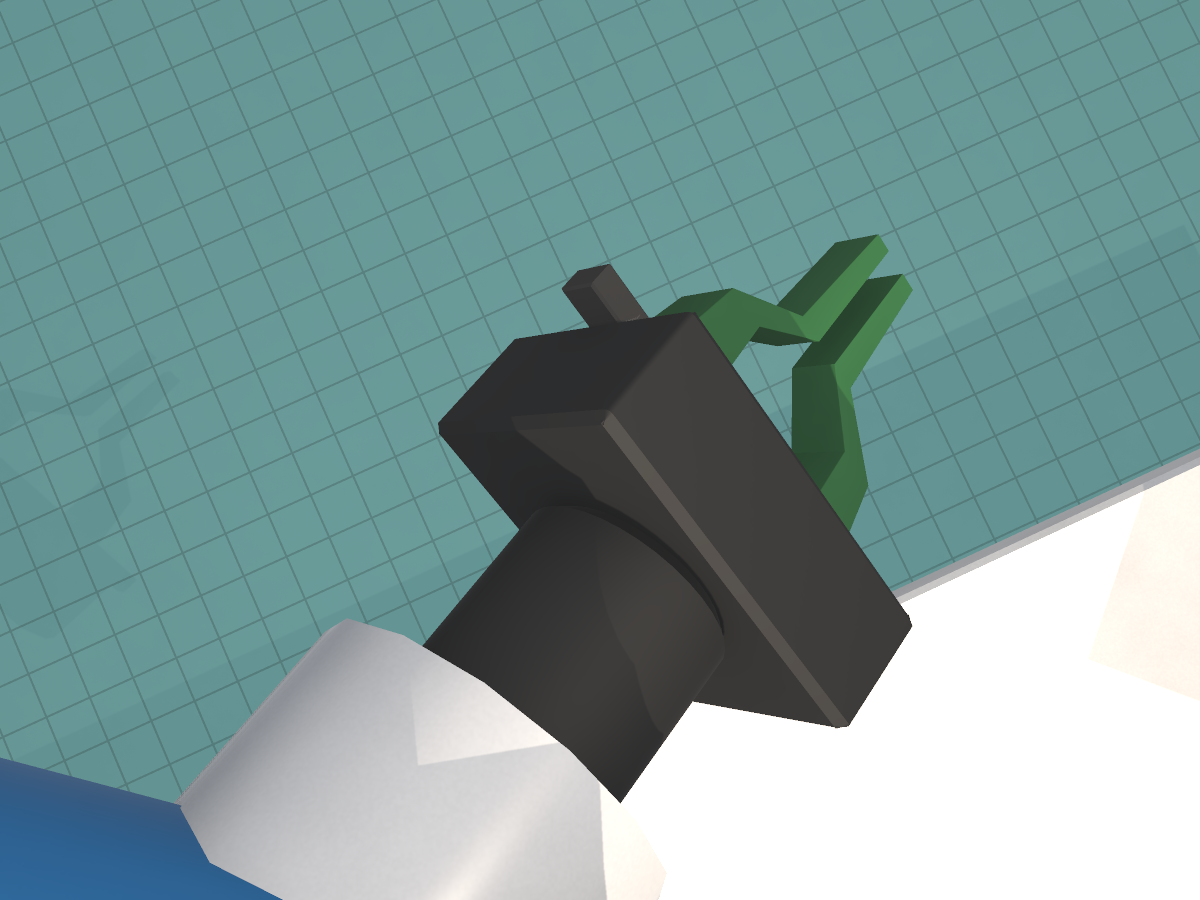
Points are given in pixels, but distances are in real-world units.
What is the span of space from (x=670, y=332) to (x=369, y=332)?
930 millimetres

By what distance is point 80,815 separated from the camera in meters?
0.20

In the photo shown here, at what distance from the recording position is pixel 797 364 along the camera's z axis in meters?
0.29

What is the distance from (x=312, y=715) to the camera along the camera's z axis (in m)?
0.21

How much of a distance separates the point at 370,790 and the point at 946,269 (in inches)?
39.73

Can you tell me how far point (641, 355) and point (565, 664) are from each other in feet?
0.17

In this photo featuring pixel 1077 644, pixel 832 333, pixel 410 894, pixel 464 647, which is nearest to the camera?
pixel 410 894

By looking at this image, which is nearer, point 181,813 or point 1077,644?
point 181,813

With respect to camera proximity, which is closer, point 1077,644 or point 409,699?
point 409,699

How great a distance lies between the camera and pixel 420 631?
1.11 m

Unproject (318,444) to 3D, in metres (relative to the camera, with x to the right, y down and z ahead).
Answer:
(-0.222, -0.004, 1.126)

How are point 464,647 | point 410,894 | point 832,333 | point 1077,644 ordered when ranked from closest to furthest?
point 410,894 < point 464,647 < point 832,333 < point 1077,644

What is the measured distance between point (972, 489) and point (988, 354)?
109 mm

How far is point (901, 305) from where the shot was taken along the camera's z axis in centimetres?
29.0

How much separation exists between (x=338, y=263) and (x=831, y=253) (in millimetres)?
892

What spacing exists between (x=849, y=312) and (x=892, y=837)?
0.20 metres

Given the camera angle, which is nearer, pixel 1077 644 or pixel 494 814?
pixel 494 814

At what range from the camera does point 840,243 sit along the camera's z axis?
294 mm

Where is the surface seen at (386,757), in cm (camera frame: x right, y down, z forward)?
(-3.0, 4.3, 20.1)

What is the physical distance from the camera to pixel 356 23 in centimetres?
115.8

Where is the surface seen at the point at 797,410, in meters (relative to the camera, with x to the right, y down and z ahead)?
(0.040, -0.008, 0.287)

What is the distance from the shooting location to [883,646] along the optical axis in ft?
0.83

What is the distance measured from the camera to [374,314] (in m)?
1.14
